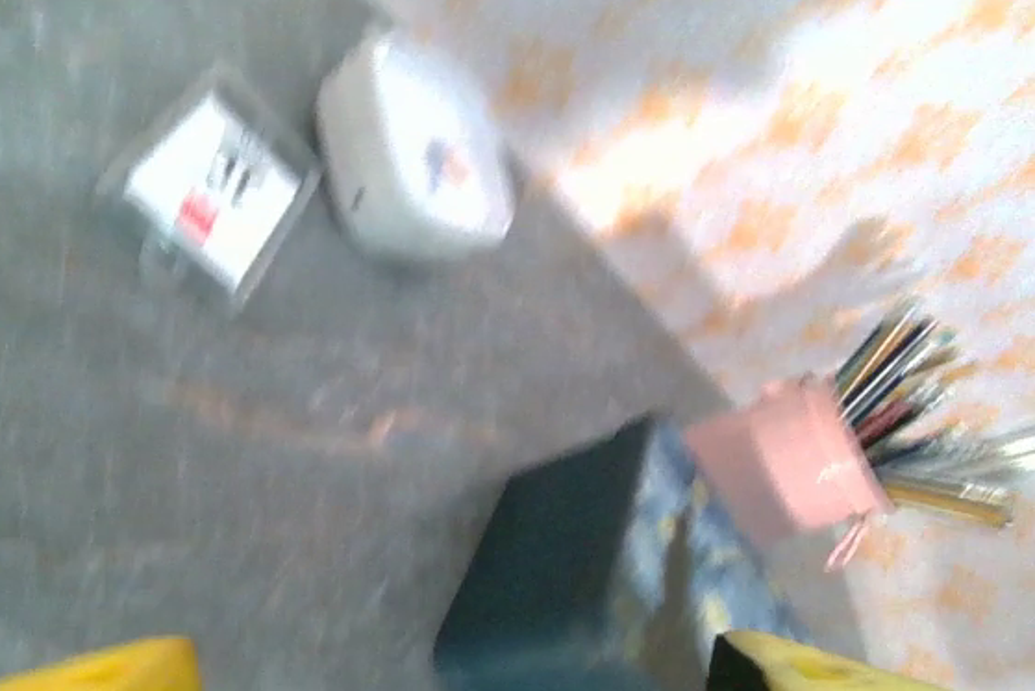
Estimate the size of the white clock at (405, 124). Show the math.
True size: about 9.8 cm
Edge pixels: (384, 33), (438, 260)
Apparent size = sqrt((438 - 384)^2 + (260 - 33)^2) = 233 px
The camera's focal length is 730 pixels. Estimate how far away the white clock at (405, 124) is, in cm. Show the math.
Distance = focal length * true size / apparent size = 730 * 9.8 / 233 = 30.7 cm
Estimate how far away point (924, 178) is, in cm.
52.9
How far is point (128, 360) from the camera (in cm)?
21.1
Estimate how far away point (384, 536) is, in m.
0.26
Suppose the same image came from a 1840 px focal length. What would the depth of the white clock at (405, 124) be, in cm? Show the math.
Distance = focal length * true size / apparent size = 1840 * 9.8 / 233 = 77.4 cm
